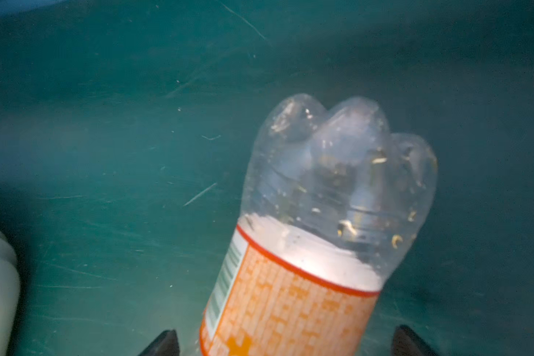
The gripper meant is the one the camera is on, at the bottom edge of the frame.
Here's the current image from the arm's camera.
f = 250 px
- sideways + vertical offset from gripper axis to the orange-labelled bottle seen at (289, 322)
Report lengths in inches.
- It needs 0.2 inches to the right and 1.1 inches up.
